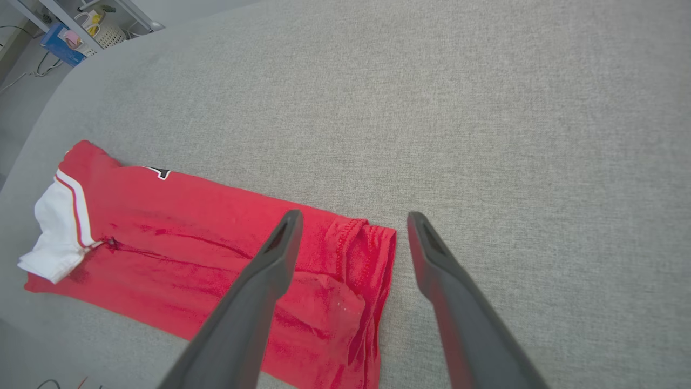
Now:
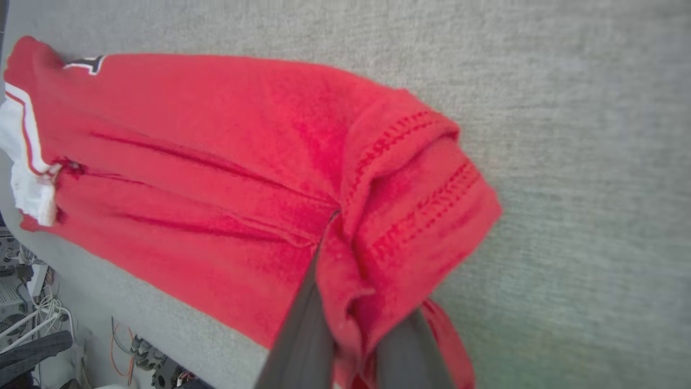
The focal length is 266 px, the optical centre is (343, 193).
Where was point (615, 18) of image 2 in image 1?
[455, 206]
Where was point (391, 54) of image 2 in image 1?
[364, 208]
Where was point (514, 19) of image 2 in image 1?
[416, 201]
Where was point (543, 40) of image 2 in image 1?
[427, 211]
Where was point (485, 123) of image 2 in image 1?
[404, 244]
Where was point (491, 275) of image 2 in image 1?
[409, 321]
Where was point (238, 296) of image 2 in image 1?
hidden
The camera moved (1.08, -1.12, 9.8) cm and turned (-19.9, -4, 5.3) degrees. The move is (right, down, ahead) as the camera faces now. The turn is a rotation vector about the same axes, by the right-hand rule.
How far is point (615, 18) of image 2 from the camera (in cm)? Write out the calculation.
Same point in image 1: (455, 206)
Lens distortion: too large to triangulate
Estimated depth ≈ 6.8 cm
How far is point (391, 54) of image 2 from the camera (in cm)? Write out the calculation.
Same point in image 1: (364, 208)
Lens distortion: small
Corrected for the turn = (364, 208) rotated by (19.9, 4, -5.3) degrees = (381, 110)
Shift in y = 110 - 54 = 56 px
Pixels from centre = 110 - 193 = -83 px
Depth = (focal length · move down - pixels from centre · move ahead) / shift = (266 · (-1.12) - (-83) · 9.8) / 56 = (-297.92 - (-813.4)) / 56 = 515.48 / 56 = 9.2 cm
